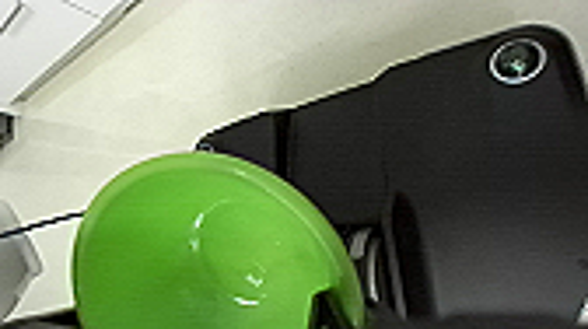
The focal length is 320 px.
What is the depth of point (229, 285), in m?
0.16
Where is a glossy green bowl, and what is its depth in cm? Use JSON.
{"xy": [211, 246], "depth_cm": 16.2}
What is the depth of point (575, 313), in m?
0.32
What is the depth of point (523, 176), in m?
0.36
